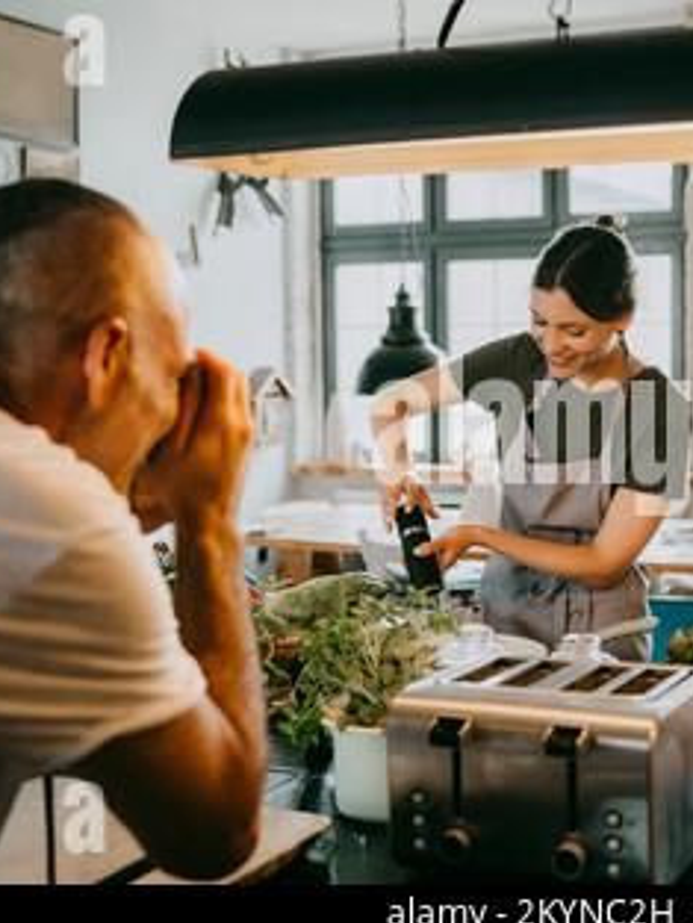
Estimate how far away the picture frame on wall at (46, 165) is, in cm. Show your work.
Opposite edges: (19, 161), (79, 164)
True size ≈ 28.9 cm
Apparent size = √((79 - 19)² + (164 - 161)²) = 60 px
Focal length ≈ 1300 px
Distance = focal length × true size / apparent size = 1300 × 28.9 / 60 = 626.2 cm
